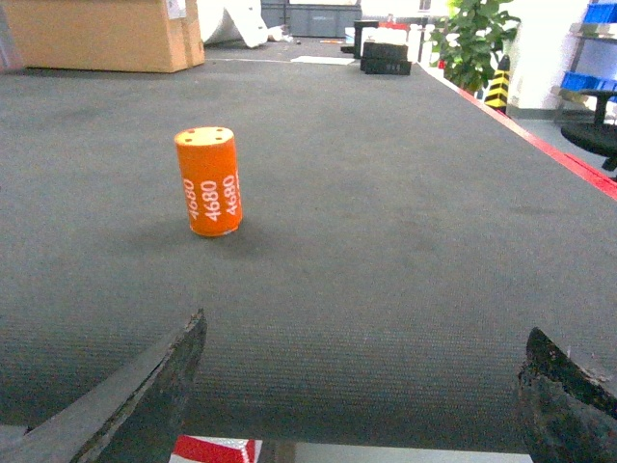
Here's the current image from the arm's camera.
Query: wondering how long the orange cap seen at (209, 179) is
[inches] Roughly is fine.
Result: 4in
Query: Planning a pinch grasp: is the orange cap seen at (209, 179) narrower than the 0.79in finger gap? Answer yes or no.
Result: no
Query: distance camera the red strip seen at (549, 149)
[inches] Roughly is fine.
Result: 23in
Query: distance camera the orange cap seen at (209, 179)
[inches] Roughly is fine.
Result: 12in
